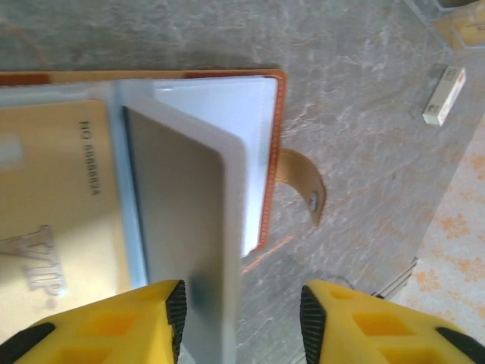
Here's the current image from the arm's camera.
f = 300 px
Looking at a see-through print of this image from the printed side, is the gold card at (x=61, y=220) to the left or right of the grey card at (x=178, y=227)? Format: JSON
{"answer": "left"}
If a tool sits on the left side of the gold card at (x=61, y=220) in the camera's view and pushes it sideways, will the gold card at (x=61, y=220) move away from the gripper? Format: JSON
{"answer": "no"}
